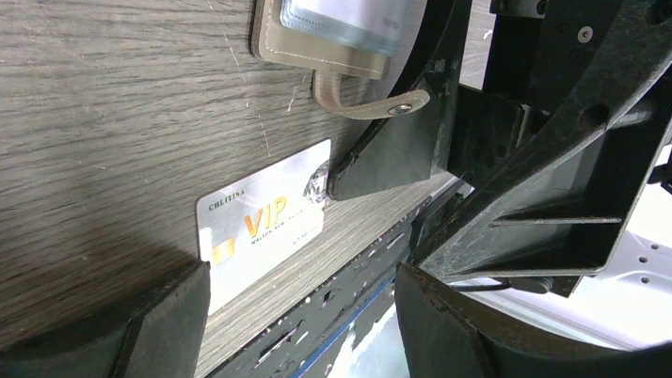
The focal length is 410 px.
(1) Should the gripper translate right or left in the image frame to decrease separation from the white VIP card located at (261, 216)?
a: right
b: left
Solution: b
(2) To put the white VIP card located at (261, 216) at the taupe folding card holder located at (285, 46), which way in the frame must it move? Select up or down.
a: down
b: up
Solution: b
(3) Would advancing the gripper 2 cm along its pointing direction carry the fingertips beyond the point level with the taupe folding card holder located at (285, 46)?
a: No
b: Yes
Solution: a
